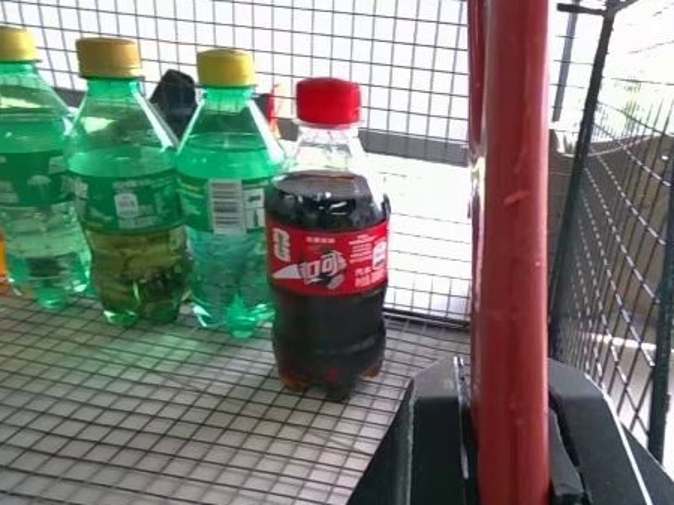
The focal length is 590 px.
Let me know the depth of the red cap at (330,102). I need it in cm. Close to 26.1 cm.
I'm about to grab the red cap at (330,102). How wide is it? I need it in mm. My estimate is 28 mm.
